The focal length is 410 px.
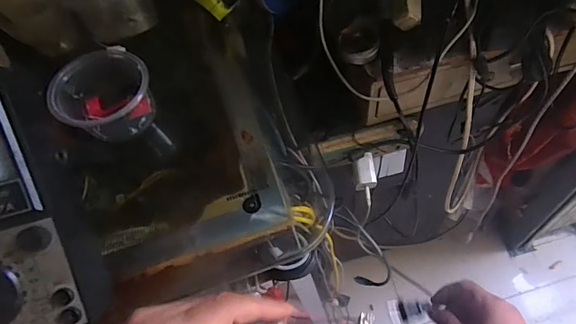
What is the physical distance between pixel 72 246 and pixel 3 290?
0.04m

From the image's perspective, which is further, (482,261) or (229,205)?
(482,261)

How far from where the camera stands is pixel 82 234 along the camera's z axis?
0.30m

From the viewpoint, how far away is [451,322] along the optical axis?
1.291ft

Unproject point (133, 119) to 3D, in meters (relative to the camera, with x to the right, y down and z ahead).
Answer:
(-0.131, -0.035, 0.396)

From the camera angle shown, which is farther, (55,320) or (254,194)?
(254,194)

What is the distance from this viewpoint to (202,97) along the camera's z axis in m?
0.47

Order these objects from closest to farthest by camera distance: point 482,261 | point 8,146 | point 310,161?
point 8,146
point 310,161
point 482,261

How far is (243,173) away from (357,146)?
22.1cm

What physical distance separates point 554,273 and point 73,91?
3.937 ft

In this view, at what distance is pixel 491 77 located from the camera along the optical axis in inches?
20.01

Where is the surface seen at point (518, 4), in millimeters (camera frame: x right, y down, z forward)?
(244, -166, 412)

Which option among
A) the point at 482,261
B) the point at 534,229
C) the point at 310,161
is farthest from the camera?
the point at 482,261

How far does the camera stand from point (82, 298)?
0.28 meters

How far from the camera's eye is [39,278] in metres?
0.28

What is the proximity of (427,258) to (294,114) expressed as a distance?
779 millimetres

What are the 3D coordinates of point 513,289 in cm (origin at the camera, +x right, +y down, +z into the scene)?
(63.4, 35.8, 103.6)

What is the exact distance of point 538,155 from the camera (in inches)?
27.63

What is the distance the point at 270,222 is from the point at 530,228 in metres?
0.86

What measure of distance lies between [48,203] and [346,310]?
2.784 ft

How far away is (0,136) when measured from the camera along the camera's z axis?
270 mm

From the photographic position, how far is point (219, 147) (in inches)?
18.29

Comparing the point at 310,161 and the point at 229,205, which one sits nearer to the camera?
the point at 229,205
